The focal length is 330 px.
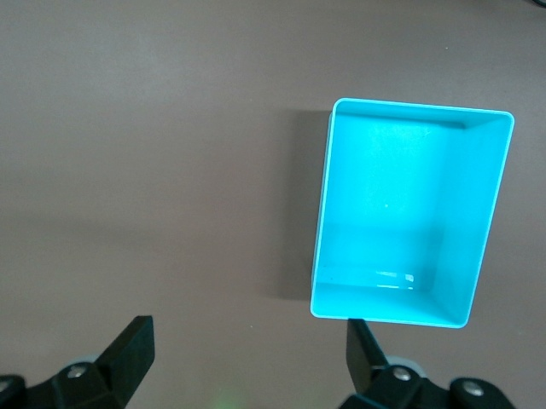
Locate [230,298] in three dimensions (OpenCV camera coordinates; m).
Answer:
(-0.082, 0.172, 0.609)

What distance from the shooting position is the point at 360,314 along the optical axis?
50.5 centimetres

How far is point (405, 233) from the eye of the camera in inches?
22.77

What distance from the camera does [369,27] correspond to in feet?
1.690

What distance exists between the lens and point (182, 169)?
0.564 m

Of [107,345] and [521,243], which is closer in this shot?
[521,243]

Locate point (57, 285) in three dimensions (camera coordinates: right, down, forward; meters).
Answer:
(-0.406, 0.148, 0.610)

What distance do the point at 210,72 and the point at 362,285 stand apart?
1.480ft

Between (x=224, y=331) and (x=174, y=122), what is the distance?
0.392 meters

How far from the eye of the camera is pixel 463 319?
0.495 meters

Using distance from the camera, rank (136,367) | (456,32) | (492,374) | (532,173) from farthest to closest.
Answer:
(492,374) > (532,173) > (456,32) > (136,367)

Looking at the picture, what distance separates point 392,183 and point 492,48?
0.850 feet

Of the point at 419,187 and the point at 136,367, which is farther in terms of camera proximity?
the point at 419,187

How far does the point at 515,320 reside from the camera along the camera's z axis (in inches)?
23.93

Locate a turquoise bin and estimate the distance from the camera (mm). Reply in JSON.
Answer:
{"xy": [409, 196], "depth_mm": 565}

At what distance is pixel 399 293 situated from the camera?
1.926 ft

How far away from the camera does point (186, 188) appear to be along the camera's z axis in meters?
0.570

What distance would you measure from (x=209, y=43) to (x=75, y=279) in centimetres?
48.5
